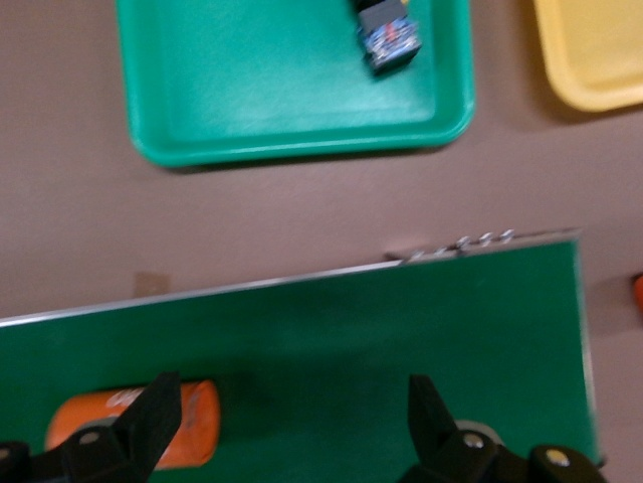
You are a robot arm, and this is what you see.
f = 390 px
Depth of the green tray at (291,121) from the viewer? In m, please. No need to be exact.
0.30 metres
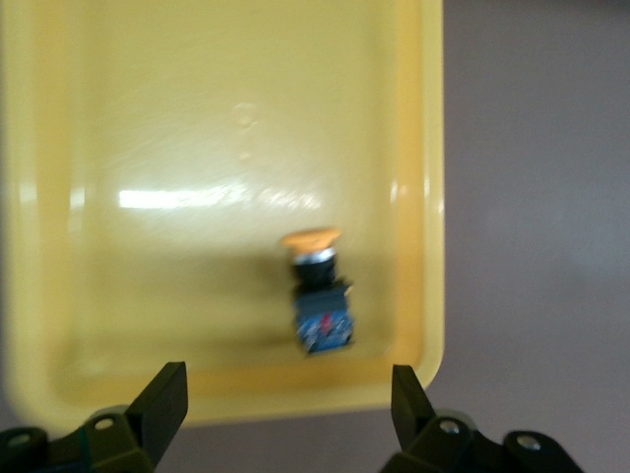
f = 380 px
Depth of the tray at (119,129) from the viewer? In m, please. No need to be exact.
0.25 metres
